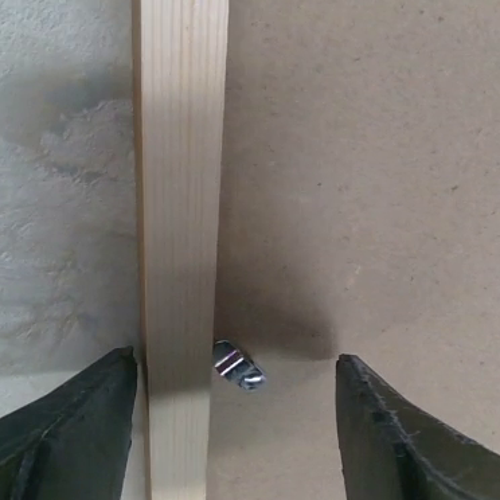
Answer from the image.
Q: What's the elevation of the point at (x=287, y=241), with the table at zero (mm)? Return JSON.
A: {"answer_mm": 0}
